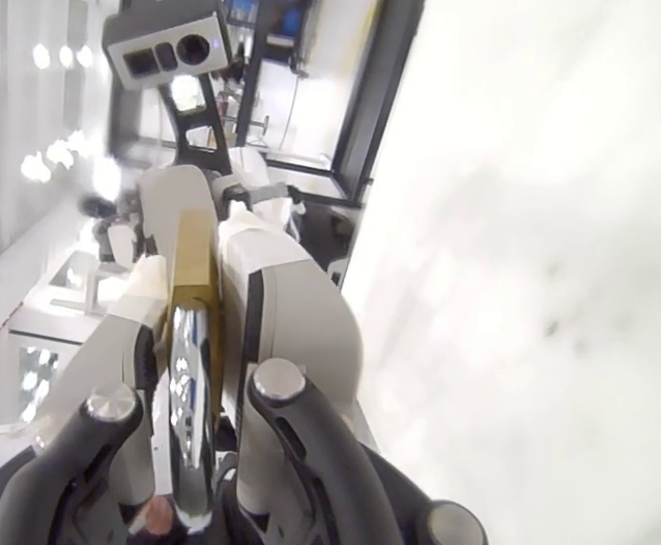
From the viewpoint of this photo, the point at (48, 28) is 489.3 centimetres away.
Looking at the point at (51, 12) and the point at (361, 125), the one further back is the point at (51, 12).
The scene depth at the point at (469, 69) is 45.8 centimetres.
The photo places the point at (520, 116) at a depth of 37.3 centimetres.
